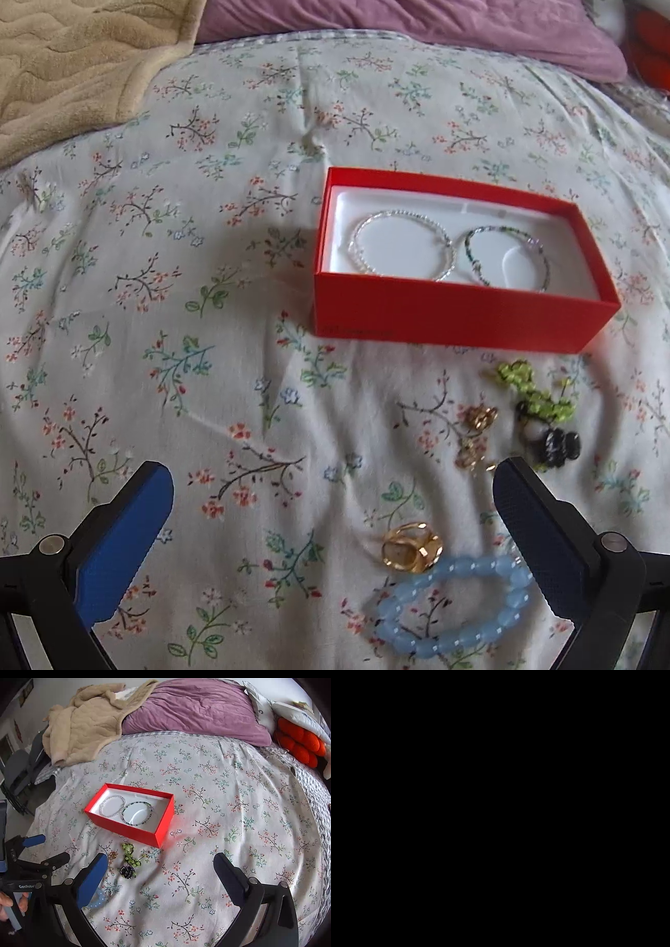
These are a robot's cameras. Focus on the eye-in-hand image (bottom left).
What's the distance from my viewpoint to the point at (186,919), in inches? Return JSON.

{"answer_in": 6.0}

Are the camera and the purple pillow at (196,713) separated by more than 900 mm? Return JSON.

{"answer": false}

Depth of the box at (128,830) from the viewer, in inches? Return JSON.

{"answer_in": 9.0}

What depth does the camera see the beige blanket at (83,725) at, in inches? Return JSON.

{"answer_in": 21.6}

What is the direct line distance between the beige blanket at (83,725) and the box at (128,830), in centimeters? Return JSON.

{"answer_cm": 84.1}

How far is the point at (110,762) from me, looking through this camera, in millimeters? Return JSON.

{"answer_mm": 433}

